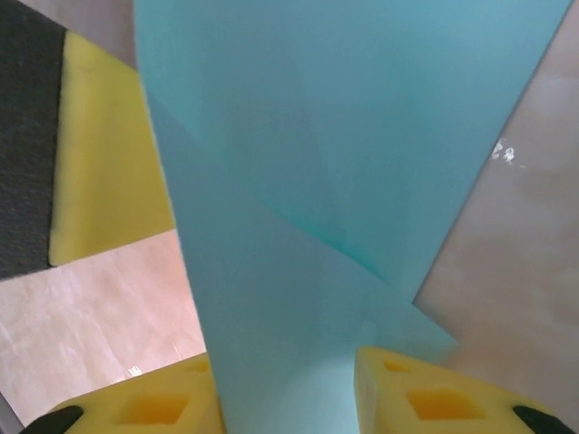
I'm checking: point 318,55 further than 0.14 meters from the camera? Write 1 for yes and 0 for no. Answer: 0
